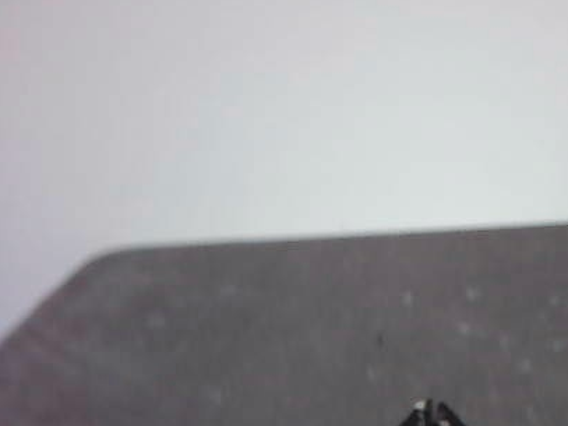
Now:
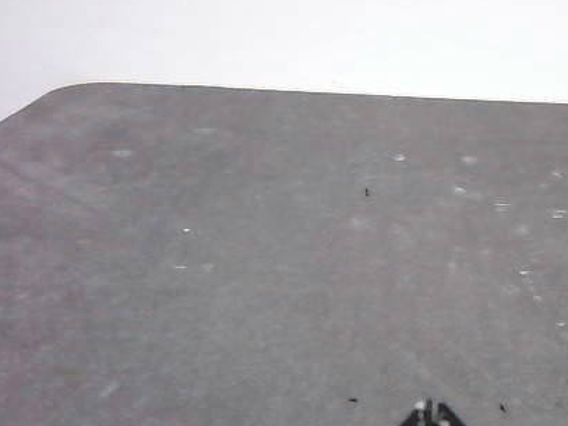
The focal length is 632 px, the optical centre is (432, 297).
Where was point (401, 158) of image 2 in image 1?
[409, 300]
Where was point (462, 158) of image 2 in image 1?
[466, 293]
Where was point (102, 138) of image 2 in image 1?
[137, 307]
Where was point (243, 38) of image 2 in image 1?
[259, 197]
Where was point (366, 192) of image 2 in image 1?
[379, 339]
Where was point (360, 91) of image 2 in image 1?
[368, 231]
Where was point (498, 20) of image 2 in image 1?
[488, 159]
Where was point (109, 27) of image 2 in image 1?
[139, 199]
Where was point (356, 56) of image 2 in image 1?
[362, 202]
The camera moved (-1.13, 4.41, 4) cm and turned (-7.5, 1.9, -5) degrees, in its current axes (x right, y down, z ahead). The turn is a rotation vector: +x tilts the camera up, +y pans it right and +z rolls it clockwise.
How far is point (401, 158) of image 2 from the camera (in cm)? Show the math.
Same point in image 1: (409, 300)
Lens distortion: small
With the camera's turn undone = (409, 300) rotated by (7.5, -1.9, 5) degrees = (391, 214)
Disparity in y = 214 - 158 = 56 px
Pixels from centre = 214 - 297 = -83 px
Depth = (focal length · move down - pixels from centre · move ahead) / disparity = (632 · 4.41 - (-83) · 4) / 56 = (2787.12 - (-332)) / 56 = 3119.12 / 56 = 55.7 cm
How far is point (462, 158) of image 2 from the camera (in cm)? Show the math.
Same point in image 1: (466, 293)
Lens distortion: small
With the camera's turn undone = (466, 293) rotated by (7.5, -1.9, 5) degrees = (449, 212)
Disparity in y = 212 - 158 = 54 px
Pixels from centre = 212 - 297 = -85 px
Depth = (focal length · move down - pixels from centre · move ahead) / disparity = (632 · 4.41 - (-85) · 4) / 54 = (2787.12 - (-340)) / 54 = 3127.12 / 54 = 57.9 cm
